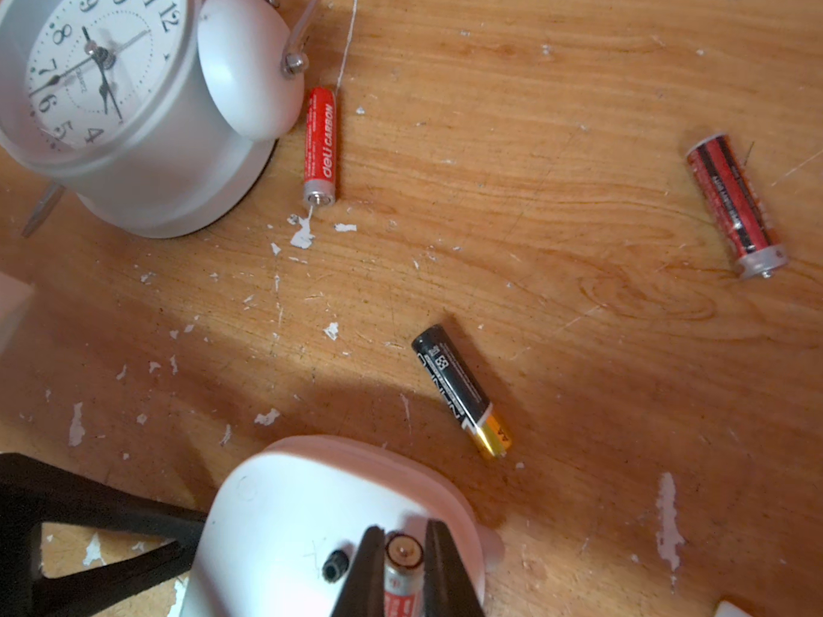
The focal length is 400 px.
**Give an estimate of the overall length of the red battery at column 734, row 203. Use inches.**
1.9 in

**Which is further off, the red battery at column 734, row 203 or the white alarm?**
the white alarm

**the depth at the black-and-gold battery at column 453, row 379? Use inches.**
5.7 in

